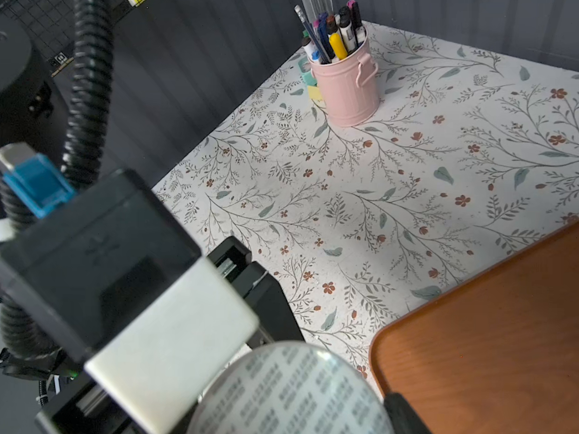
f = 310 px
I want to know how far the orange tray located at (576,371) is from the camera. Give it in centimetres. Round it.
28
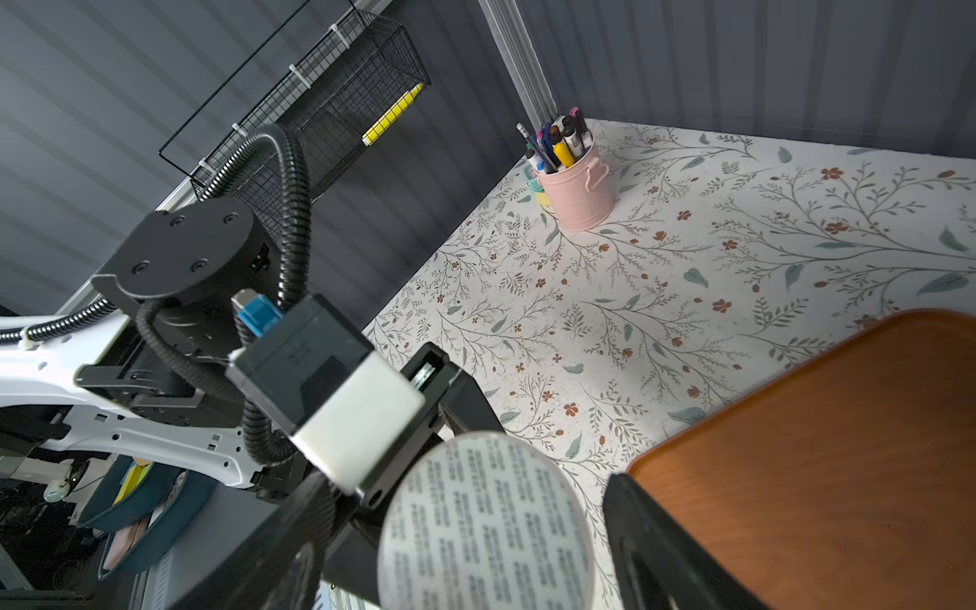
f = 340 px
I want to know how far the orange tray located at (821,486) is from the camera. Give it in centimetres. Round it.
27
